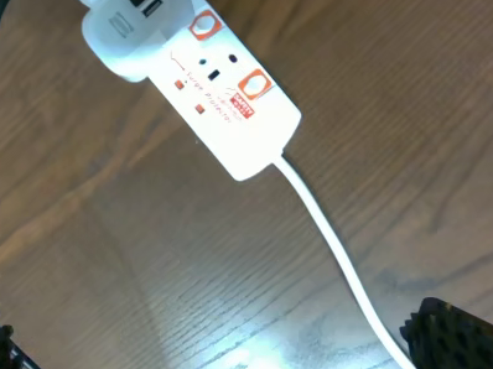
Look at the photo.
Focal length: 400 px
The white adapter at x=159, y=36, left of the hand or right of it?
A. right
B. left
B
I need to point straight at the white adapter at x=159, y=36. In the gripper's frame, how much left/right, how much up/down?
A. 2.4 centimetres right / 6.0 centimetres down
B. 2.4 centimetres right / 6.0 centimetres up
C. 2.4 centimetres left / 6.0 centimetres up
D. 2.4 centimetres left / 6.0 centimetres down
C
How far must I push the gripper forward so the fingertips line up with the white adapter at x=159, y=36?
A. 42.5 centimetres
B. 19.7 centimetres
B
